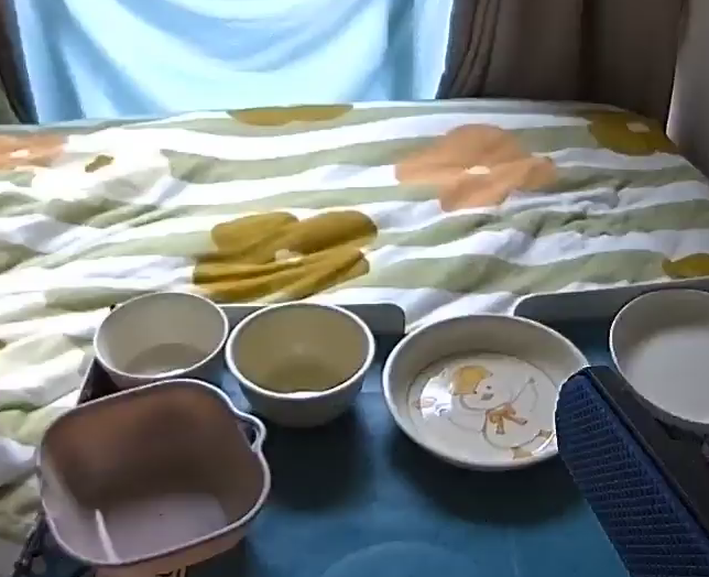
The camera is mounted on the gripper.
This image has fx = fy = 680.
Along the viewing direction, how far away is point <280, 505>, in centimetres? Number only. 46
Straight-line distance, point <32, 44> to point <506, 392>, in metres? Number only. 1.52
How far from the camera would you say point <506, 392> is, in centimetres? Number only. 55
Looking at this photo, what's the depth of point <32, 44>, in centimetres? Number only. 151
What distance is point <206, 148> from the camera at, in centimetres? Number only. 124
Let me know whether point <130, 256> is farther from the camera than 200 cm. Nope
